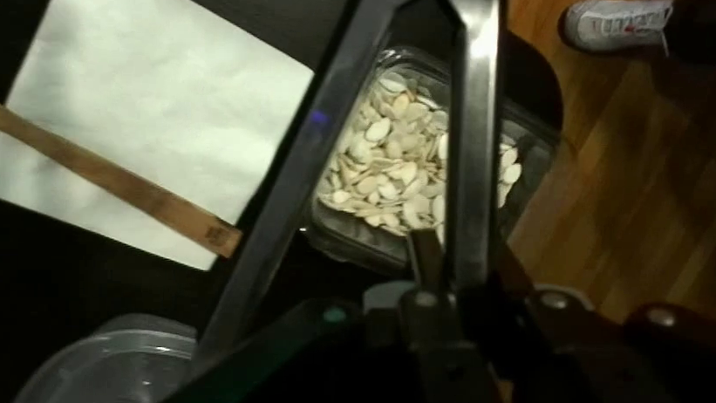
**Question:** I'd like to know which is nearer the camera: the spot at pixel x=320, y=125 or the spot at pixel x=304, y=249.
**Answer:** The spot at pixel x=320, y=125.

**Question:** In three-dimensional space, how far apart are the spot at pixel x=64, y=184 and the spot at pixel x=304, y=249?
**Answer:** 17.8 centimetres.

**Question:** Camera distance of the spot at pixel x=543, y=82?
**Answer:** 51.6 centimetres.

